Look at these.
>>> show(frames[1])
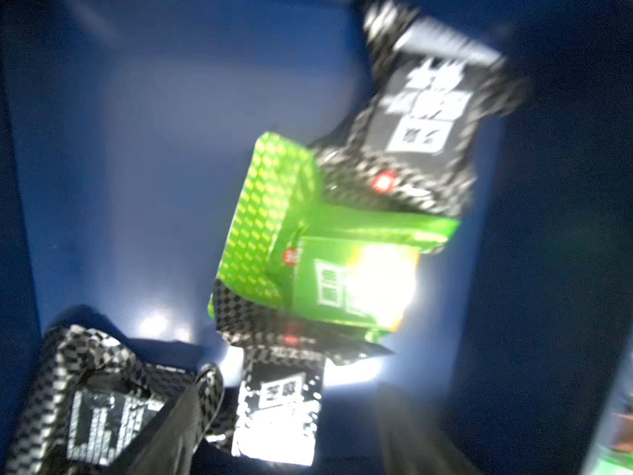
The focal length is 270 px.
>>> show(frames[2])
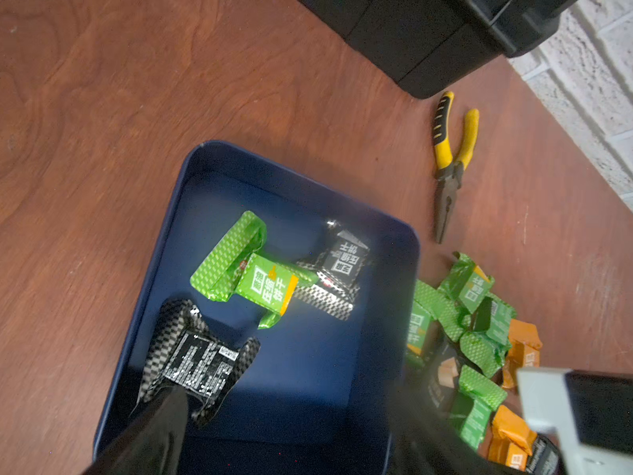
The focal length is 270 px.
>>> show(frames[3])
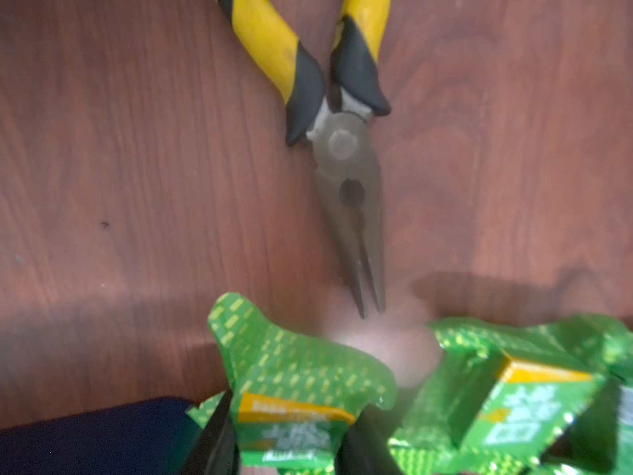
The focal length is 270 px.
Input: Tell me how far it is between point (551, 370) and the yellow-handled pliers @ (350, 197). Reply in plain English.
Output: Going straight from point (551, 370) to the yellow-handled pliers @ (350, 197) covers 8.6cm.
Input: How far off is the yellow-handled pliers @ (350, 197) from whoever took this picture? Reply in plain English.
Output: In this image, the depth of the yellow-handled pliers @ (350, 197) is roughly 9.6cm.
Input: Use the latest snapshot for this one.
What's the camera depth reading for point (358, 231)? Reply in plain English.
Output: The distance between the lens and point (358, 231) is 10.1cm.
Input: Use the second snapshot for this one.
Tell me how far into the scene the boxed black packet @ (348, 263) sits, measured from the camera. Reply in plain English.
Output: Looking through the camera, the boxed black packet @ (348, 263) is about 23.0cm away.
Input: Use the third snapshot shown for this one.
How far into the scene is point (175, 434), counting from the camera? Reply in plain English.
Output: From the lens, point (175, 434) is about 10.0cm away.
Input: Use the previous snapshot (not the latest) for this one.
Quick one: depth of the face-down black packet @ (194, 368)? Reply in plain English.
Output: The distance from the camera to the face-down black packet @ (194, 368) is 17.2cm.
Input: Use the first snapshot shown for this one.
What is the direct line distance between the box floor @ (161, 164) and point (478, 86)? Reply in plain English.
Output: The direct distance between the box floor @ (161, 164) and point (478, 86) works out to 11.1cm.
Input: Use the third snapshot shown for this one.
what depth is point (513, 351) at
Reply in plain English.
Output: The scene depth at point (513, 351) is 10.0cm.
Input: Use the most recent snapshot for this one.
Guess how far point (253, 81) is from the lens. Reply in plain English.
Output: The depth of point (253, 81) is 9.5cm.
